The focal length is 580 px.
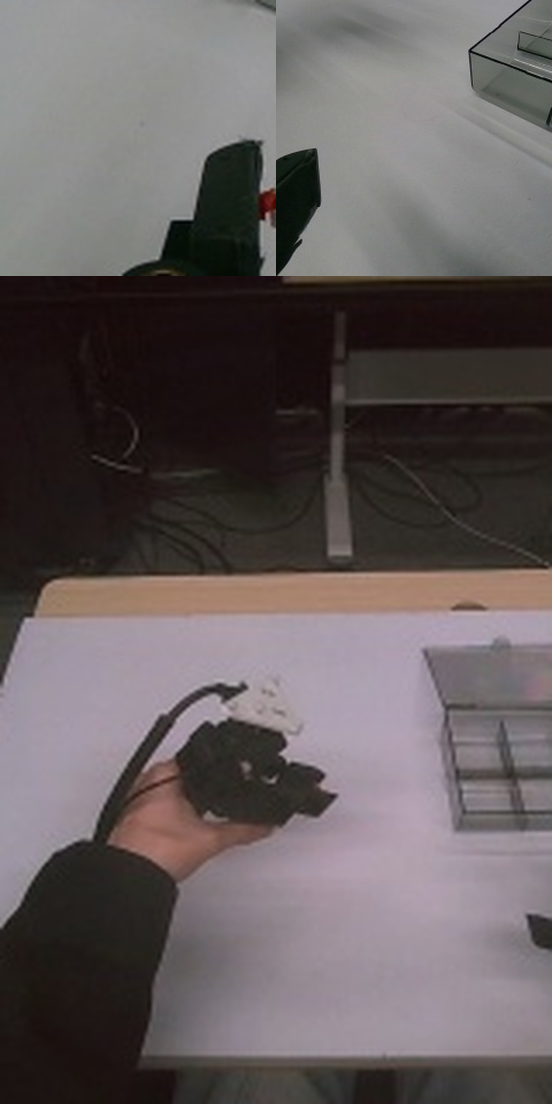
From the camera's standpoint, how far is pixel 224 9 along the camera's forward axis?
10.27 inches

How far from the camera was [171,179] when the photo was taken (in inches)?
8.80

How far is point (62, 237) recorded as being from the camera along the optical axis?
0.218 meters

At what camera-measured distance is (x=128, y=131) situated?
236 millimetres

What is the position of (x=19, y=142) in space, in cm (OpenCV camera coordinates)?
(-4.4, 0.2, 23.9)

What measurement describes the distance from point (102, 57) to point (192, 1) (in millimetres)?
49

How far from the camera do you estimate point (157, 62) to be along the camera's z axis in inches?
9.88

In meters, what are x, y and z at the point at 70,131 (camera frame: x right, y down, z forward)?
(-0.025, -0.002, 0.239)

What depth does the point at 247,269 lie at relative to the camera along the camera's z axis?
73 millimetres

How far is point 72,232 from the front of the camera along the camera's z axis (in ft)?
0.716

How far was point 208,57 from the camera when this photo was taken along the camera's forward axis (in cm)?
25.0

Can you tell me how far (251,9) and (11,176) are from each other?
0.125 metres

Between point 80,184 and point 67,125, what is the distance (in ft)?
0.087

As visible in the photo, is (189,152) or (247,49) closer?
(189,152)

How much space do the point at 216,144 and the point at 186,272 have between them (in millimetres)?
161

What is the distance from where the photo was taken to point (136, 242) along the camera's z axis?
8.39 inches

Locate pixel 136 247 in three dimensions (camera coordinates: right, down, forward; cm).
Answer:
(0.0, 4.0, 21.2)

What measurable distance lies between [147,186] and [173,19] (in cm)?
8.2

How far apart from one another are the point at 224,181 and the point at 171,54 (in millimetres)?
170
